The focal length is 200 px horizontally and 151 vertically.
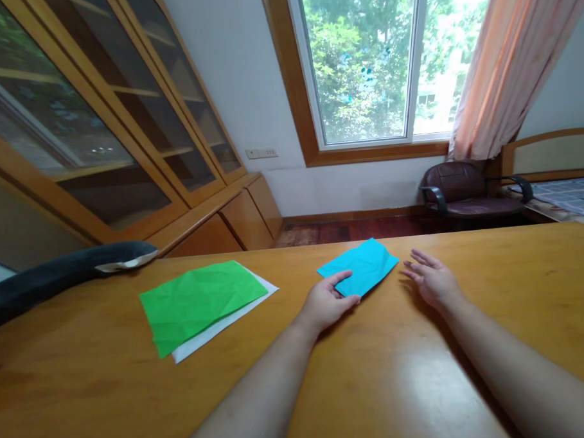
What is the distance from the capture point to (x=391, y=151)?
59.05 inches

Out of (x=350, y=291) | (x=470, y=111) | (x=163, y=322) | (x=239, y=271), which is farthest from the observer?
(x=470, y=111)

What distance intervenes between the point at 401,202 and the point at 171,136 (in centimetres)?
202.9

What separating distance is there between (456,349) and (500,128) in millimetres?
1842

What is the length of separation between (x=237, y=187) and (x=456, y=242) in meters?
1.306

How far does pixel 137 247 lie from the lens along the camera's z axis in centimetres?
74.2

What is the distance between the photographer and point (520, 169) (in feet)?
3.938

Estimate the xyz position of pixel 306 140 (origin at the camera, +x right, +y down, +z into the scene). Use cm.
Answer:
(11.7, -78.8, 153.5)

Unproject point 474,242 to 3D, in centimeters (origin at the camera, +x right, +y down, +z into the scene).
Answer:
(53.3, 9.2, 48.1)

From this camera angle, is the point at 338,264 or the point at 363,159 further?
the point at 363,159

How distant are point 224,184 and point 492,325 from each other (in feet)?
4.882

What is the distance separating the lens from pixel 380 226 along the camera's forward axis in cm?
179.8

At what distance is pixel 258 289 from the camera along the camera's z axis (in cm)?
49.1

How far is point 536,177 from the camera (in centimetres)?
114.3

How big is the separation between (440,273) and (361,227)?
5.245 feet

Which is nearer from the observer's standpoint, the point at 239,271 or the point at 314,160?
the point at 239,271

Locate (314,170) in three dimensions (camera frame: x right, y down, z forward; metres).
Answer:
(0.204, -0.557, 1.740)

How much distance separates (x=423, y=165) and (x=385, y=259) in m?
1.655

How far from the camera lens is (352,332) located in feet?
1.118

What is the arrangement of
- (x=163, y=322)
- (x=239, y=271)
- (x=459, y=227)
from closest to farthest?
1. (x=163, y=322)
2. (x=239, y=271)
3. (x=459, y=227)

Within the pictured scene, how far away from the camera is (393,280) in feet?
1.371

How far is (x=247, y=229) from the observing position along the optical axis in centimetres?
136.5

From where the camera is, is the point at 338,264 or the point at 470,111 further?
the point at 470,111
